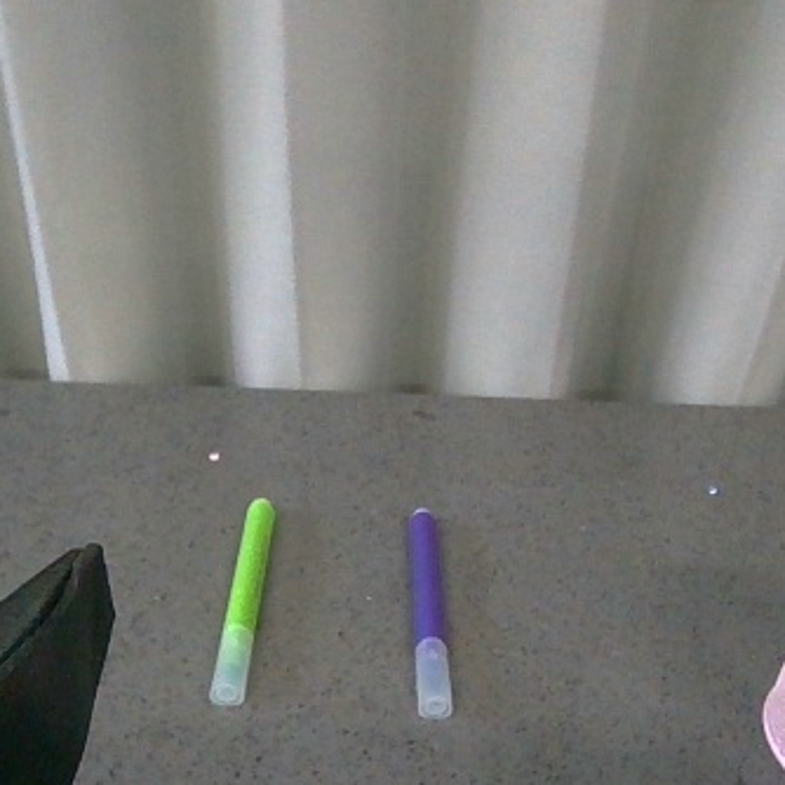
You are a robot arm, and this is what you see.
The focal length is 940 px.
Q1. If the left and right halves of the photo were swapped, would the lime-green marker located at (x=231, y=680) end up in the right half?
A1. yes

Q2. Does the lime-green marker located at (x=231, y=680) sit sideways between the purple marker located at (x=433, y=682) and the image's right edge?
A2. no

